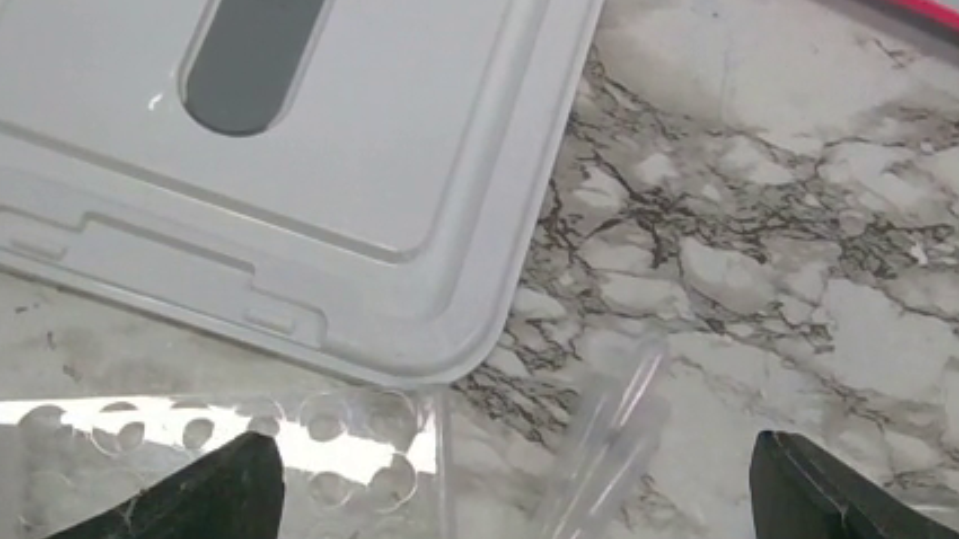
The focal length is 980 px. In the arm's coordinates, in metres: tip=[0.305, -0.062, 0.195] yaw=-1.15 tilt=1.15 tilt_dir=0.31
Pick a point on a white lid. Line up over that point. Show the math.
White lid: pixel (210, 93)
Going straight down, the gripper lands at: (410, 532)
Gap right in the image ~ -0.072 m
Gap up in the image ~ 0.138 m
Image right, in the arm's axes = (cos(yaw), sin(yaw)) = (cos(-1.15), sin(-1.15)) = (0.408, -0.913)
Image up, in the arm's axes = (-sin(yaw), cos(yaw)) = (0.913, 0.408)
Move = gap right * image right + gap up * image up = -0.072 * (0.408, -0.913) + 0.138 * (0.913, 0.408) = (0.097, 0.122) m
New position = tip + move = (0.305, -0.062) + (0.097, 0.122) = (0.402, 0.060) m
Length of the move = sqrt(0.097**2 + 0.122**2) = 0.156 m
Lined up to begin with (within 0.02 m)? 0.156 >= 0.02, so no
